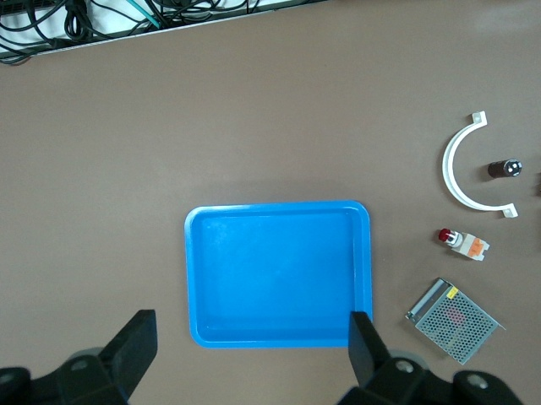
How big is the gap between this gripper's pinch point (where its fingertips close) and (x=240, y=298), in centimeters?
47.8

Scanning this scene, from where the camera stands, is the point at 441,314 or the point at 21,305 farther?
the point at 21,305

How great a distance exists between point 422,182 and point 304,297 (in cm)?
30.7

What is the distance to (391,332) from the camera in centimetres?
61.5

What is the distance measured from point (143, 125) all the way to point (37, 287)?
38.8 centimetres

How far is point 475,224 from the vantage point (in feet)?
1.976

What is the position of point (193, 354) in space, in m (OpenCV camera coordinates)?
(-0.154, 0.291, 0.636)

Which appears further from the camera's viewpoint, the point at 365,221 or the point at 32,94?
the point at 32,94

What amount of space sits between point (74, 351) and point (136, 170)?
15.07 inches

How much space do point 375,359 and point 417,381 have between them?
0.018 m

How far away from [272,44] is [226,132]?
18.5cm

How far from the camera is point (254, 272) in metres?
0.623

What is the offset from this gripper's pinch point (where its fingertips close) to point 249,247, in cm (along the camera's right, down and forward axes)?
(-3.4, 1.6, 45.7)

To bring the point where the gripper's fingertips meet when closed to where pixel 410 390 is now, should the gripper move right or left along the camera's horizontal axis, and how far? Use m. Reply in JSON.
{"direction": "right", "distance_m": 0.050}

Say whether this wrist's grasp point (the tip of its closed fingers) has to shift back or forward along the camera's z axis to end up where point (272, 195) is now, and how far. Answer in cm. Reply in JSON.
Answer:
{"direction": "forward", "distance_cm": 45.6}

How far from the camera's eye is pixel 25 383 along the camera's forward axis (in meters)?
0.098

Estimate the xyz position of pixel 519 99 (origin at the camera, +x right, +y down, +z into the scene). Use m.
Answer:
(0.449, -0.196, 0.592)

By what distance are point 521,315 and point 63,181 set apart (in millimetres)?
910

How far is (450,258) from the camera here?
60.6cm

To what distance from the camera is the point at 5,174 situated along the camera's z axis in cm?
64.6

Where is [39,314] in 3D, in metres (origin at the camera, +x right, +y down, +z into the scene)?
(-0.468, 0.217, 0.650)

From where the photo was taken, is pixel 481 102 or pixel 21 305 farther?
pixel 21 305

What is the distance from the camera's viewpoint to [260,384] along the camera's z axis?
24.82 inches

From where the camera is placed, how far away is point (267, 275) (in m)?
0.621

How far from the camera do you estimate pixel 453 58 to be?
1.956 feet
